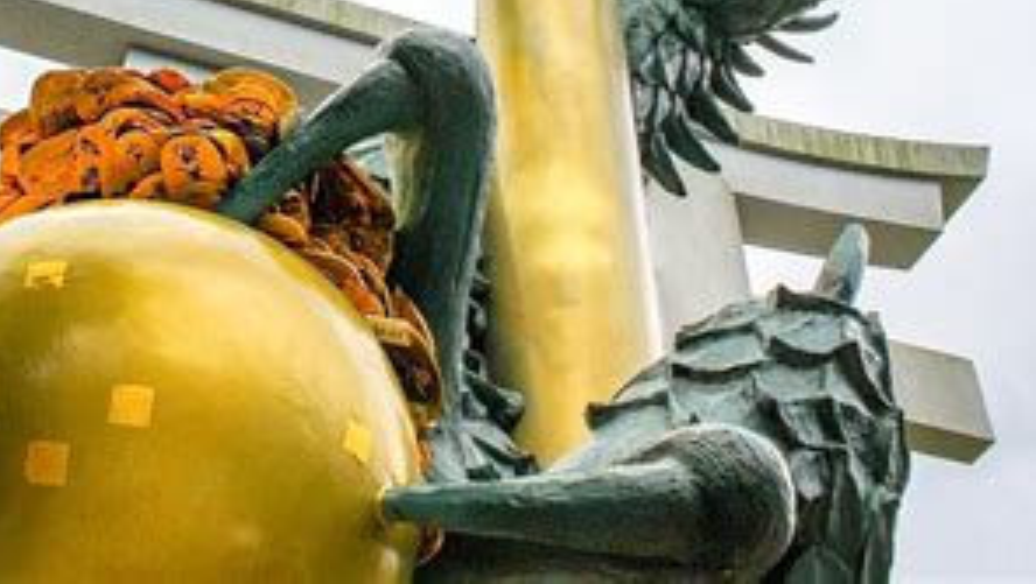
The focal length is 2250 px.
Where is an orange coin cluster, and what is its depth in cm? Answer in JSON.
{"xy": [201, 173], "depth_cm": 309.4}
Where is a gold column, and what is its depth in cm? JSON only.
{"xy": [561, 145], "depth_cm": 391.5}
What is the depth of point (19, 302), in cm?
287.1
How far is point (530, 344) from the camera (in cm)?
365.2
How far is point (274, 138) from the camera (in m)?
3.201
